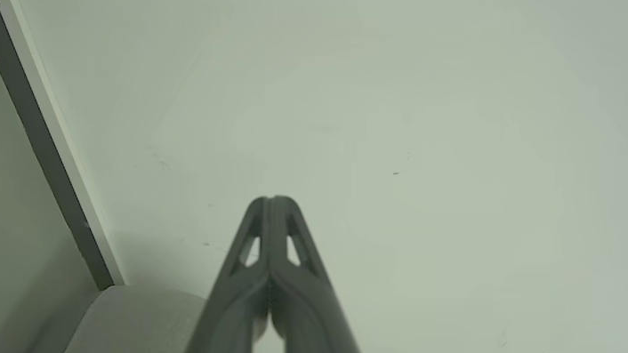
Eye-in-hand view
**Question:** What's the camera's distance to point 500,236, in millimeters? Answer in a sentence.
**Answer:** In camera coordinates, point 500,236 has a depth of 776 millimeters.

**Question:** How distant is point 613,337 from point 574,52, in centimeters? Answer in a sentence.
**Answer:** The straight-line distance between point 574,52 and point 613,337 is 58.9 centimeters.

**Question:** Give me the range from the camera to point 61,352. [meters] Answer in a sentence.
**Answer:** The estimated depth of point 61,352 from the camera is 0.666 meters.

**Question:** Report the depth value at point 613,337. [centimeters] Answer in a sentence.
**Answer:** The camera is separated from point 613,337 by 86.5 centimeters.

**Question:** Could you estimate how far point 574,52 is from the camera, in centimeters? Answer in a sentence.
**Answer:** Point 574,52 appears at a camera distance of 62.0 centimeters.

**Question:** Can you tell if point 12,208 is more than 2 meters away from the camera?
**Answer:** No

